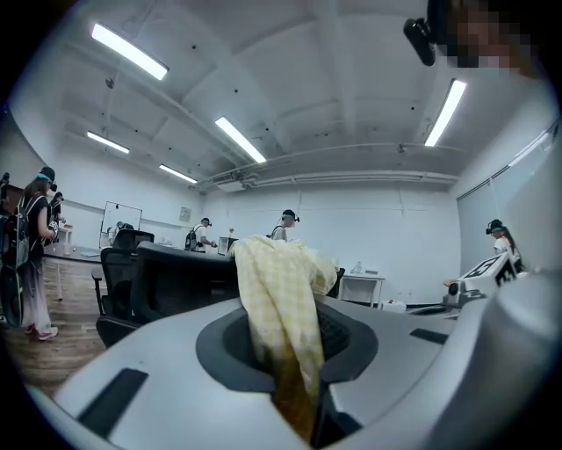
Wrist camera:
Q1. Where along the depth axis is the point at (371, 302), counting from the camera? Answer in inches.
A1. 94

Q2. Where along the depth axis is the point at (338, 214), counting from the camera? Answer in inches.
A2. 120

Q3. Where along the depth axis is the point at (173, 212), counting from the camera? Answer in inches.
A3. 163

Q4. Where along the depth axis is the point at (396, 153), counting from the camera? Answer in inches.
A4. 96

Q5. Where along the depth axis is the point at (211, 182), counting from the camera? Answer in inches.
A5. 166

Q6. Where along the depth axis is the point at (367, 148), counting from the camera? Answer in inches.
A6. 101

